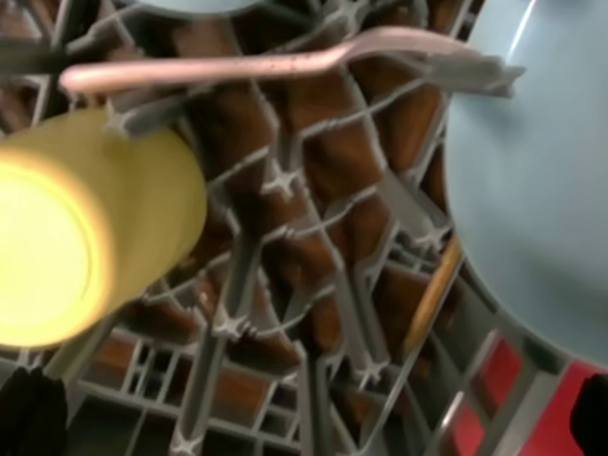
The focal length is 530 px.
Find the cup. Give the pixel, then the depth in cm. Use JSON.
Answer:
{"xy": [48, 232], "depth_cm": 13.9}

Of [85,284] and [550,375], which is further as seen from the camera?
[550,375]

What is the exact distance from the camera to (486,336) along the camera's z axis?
8.55 inches

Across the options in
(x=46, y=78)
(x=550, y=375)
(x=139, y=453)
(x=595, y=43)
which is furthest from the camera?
(x=139, y=453)

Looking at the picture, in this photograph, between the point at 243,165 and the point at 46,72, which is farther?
the point at 243,165

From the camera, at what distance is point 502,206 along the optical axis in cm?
21.5

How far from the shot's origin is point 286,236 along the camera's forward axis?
10.31 inches

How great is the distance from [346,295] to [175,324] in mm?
87

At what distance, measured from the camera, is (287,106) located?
243mm

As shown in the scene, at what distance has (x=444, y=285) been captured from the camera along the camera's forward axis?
10.03 inches

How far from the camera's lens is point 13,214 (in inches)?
5.44

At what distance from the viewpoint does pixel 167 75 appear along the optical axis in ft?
0.644

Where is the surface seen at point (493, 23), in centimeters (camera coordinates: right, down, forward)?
(7.9, -8.6, 21.6)

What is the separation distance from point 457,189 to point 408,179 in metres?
0.031

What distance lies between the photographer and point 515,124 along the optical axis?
0.700ft

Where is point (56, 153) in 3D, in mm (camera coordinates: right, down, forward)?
(-66, -20, 142)

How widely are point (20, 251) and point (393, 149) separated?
6.48 inches

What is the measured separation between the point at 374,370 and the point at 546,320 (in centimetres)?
10.2
